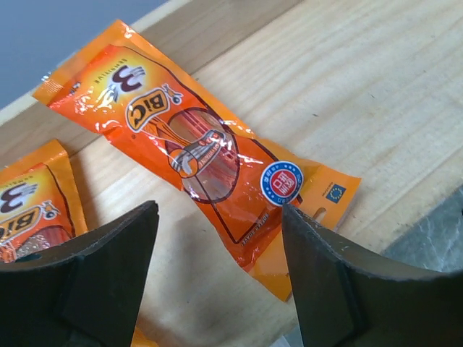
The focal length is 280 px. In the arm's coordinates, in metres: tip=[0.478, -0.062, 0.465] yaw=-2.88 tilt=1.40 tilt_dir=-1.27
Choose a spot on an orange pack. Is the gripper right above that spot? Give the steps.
Orange pack: pixel (119, 88)
Where the gripper would land: (219, 208)
Gap right in the image ≈ -0.048 m
Gap up in the image ≈ 0.060 m
Image right, in the arm's axes = (cos(yaw), sin(yaw)) = (cos(-2.88), sin(-2.88)) = (-0.966, -0.259)
Image up, in the arm's axes = (-sin(yaw), cos(yaw)) = (0.259, -0.966)
Move = gap right * image right + gap up * image up = -0.048 * (-0.966, -0.259) + 0.060 * (0.259, -0.966) = (0.062, -0.046) m
Target = tip + move = (0.478, -0.062) + (0.062, -0.046) = (0.540, -0.108) m
Distance to move = sqrt(0.062^2 + (-0.046)^2) = 0.077 m
Lined up (within 0.02 m)? 0.077 >= 0.02, so no
